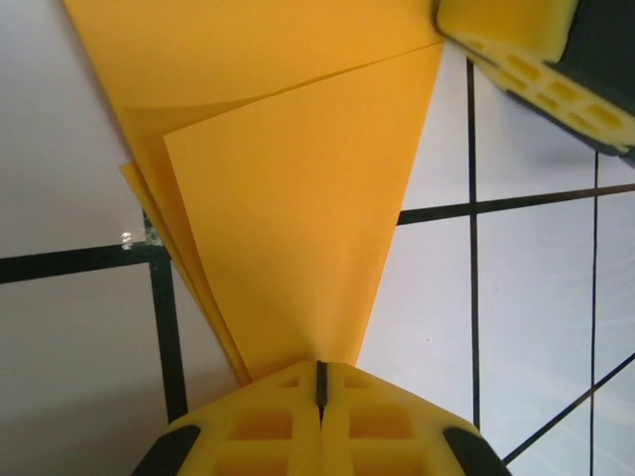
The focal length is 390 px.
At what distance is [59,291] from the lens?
0.065 meters

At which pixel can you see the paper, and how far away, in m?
(298, 218), 0.090 m

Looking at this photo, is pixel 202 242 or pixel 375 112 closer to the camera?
pixel 202 242

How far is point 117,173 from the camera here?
6.9 centimetres

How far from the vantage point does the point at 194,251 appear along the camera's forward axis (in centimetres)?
7.8

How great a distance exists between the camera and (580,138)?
5.01 inches

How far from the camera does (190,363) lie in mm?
79

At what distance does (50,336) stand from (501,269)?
136mm

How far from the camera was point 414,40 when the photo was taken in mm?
108

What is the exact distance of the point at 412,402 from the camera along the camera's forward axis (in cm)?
7.2

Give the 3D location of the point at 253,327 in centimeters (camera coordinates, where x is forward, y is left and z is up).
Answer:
(8.6, 1.4, -1.9)

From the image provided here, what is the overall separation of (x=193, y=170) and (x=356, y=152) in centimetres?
4.2

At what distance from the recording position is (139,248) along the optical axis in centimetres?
7.2

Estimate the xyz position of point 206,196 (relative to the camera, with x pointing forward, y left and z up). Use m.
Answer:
(0.078, 0.022, 0.009)

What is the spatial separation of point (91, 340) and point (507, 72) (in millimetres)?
124

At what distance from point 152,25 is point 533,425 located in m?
0.193

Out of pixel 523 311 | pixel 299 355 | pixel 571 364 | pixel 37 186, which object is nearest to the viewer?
pixel 37 186

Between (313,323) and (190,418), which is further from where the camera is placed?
(313,323)
